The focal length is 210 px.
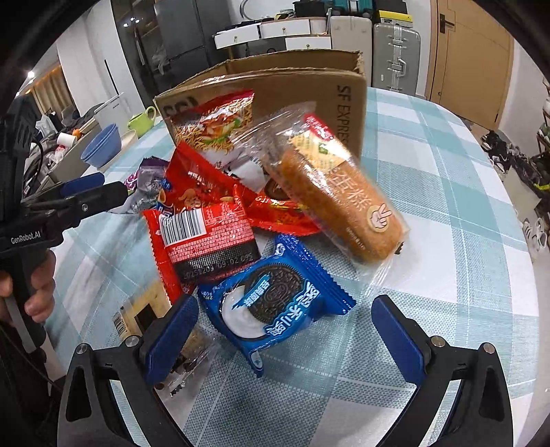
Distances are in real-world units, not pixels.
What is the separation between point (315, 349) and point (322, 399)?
35mm

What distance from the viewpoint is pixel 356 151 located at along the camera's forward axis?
158 mm

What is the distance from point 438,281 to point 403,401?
3.67 inches

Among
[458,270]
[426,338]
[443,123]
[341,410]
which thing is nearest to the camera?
[426,338]

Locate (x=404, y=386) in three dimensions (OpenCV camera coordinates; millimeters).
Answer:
(76, 95, 94)

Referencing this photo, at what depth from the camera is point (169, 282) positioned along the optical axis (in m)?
0.122

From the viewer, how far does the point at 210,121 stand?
137mm

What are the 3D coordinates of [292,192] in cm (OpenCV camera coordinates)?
(0.4, -2.9, 13.1)

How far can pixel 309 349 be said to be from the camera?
0.393ft

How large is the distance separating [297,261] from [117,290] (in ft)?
0.597

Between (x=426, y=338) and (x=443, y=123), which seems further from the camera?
(x=443, y=123)

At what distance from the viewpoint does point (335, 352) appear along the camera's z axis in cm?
11.6

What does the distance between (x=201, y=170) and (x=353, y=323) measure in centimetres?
14.9

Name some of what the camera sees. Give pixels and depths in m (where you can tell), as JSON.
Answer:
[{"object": "clear packet", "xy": [151, 320]}, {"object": "red barcode pack", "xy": [206, 241], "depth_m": 0.127}, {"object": "clear-wrapped orange cake", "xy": [340, 203]}, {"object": "noodle-snack bag", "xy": [220, 124], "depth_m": 0.136}, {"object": "blue cookie pack", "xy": [275, 303], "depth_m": 0.113}, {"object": "open cardboard box", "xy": [275, 86], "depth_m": 0.132}]

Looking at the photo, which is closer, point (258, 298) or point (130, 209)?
point (258, 298)

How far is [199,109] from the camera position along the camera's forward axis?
139mm

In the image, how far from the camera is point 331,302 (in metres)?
0.117

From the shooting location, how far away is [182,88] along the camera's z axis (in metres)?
0.151
